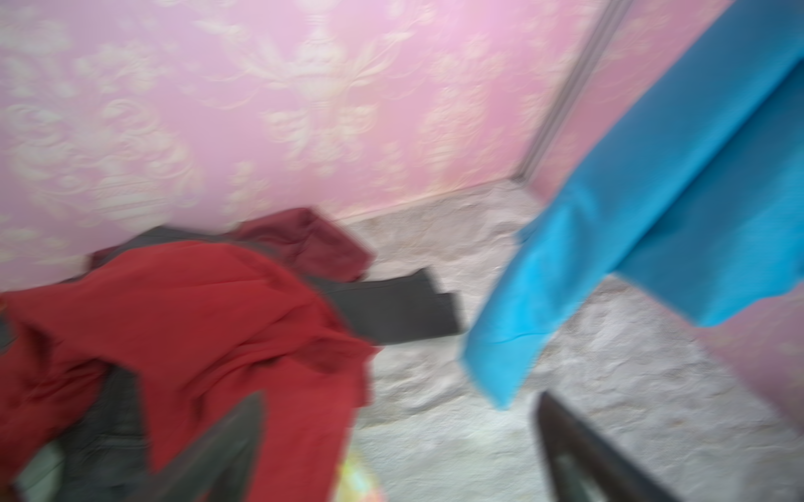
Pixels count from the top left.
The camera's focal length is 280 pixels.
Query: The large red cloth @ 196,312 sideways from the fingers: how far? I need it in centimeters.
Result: It's 19.5 centimeters left.
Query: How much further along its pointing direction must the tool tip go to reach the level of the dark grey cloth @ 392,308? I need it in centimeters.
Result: Approximately 31.8 centimeters.
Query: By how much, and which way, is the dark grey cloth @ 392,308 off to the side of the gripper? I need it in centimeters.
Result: Maybe 0.7 centimeters left.
